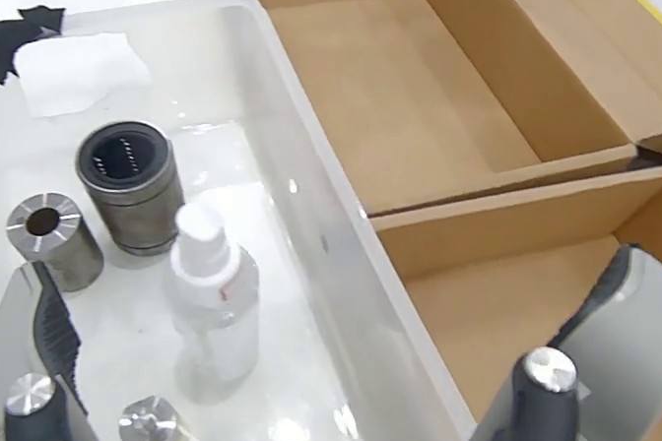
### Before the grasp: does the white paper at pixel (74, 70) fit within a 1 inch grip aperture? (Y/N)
N

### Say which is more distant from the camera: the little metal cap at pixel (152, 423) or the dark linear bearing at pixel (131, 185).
dark linear bearing

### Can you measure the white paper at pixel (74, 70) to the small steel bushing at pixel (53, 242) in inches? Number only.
4.4

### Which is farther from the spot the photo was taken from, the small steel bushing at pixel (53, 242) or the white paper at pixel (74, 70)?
white paper

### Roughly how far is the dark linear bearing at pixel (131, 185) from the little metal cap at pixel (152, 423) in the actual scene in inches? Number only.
4.6

